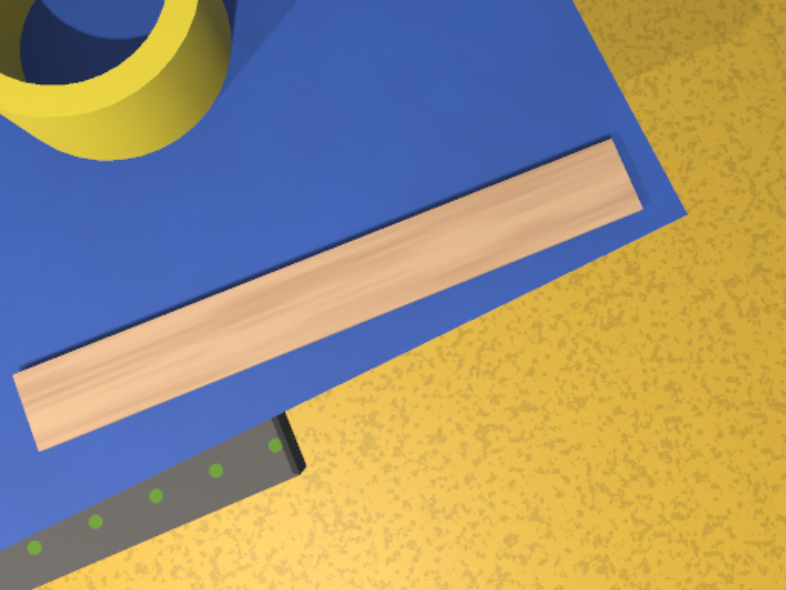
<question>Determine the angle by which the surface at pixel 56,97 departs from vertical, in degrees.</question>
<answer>90</answer>
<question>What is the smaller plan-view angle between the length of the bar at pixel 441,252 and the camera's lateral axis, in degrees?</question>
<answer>22</answer>
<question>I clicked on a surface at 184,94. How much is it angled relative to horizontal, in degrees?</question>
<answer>90</answer>
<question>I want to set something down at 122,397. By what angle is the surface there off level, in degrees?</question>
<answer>0</answer>
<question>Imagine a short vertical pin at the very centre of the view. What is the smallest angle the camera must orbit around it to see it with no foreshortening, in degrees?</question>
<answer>84</answer>
